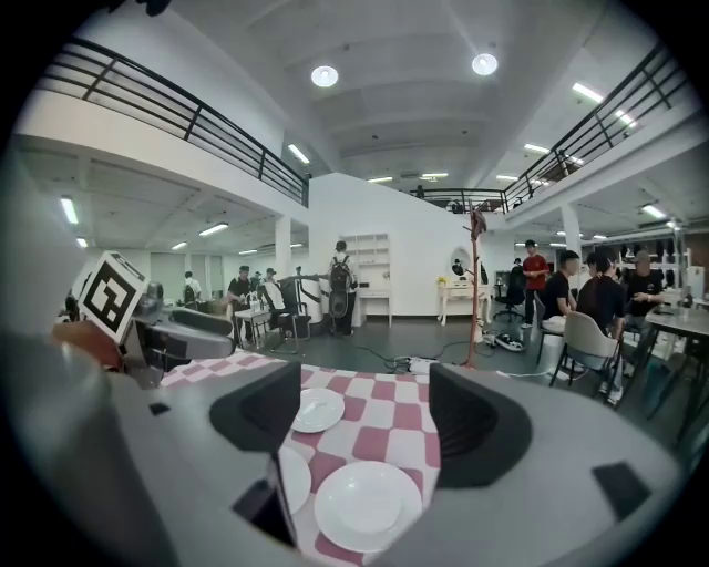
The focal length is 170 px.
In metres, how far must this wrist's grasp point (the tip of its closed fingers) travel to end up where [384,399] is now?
0.390

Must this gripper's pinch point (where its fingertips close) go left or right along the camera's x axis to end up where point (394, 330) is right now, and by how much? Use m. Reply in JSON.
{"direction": "right", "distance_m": 0.626}

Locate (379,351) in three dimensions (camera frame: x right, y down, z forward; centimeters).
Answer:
(24.6, 93.9, 219.8)

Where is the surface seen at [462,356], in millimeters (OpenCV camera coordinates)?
(1288, 928, 1849)

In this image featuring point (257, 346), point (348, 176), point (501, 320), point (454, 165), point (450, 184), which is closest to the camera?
point (257, 346)

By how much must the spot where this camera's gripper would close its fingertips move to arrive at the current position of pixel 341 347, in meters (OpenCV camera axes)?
(-0.287, 0.897, 2.279)

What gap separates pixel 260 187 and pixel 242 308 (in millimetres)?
2304

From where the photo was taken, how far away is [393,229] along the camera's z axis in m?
3.569

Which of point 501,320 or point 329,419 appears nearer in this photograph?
point 329,419

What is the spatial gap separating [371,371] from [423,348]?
899mm

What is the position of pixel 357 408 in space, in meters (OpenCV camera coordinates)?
(-0.011, 0.314, 0.364)

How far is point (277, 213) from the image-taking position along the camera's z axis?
9.962ft

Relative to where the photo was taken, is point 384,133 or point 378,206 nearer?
point 378,206

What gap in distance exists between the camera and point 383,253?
11.880 feet

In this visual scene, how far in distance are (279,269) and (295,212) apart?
54.83 inches

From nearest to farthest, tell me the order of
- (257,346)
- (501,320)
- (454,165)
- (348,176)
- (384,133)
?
(257,346) < (501,320) < (348,176) < (384,133) < (454,165)

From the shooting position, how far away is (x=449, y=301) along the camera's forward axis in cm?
336.9

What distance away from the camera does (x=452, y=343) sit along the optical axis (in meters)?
2.231

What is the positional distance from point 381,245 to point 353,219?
2.953ft

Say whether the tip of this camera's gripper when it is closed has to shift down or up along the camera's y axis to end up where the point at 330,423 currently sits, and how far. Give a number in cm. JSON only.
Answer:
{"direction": "down", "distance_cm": 26.2}

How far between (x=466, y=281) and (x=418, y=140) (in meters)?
5.516

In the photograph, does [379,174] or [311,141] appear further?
[379,174]

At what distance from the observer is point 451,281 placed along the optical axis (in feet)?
10.716

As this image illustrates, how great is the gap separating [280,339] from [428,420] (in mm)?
2914

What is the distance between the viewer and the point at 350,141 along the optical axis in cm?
500.1

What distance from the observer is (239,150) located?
210.4 cm

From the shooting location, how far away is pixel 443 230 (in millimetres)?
3399
